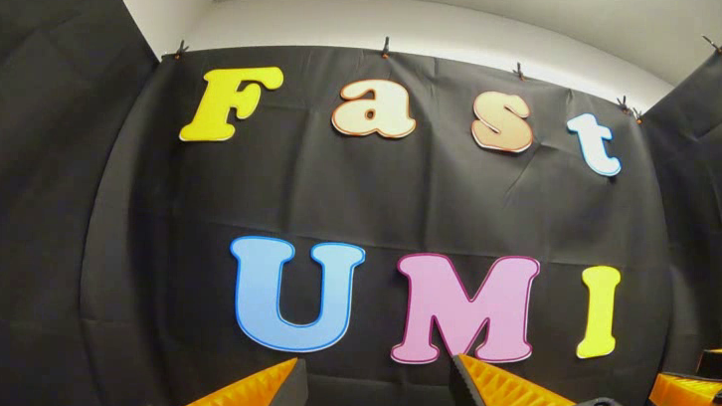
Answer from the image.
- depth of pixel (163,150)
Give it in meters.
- ~0.821 m
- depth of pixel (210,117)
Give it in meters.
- ~0.844 m
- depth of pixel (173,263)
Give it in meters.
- ~0.734 m
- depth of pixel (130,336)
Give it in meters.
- ~0.625 m
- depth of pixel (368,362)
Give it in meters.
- ~0.659 m
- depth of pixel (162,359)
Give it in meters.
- ~0.665 m
